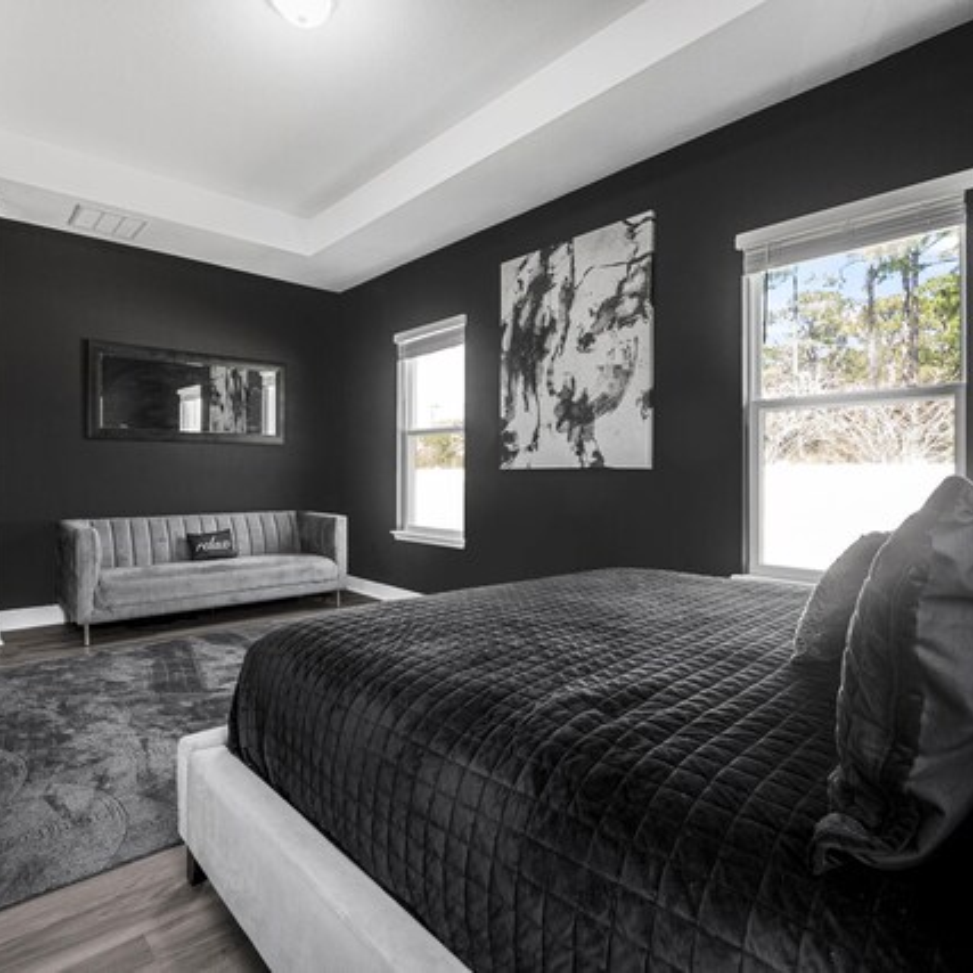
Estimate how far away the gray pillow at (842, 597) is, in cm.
126.0
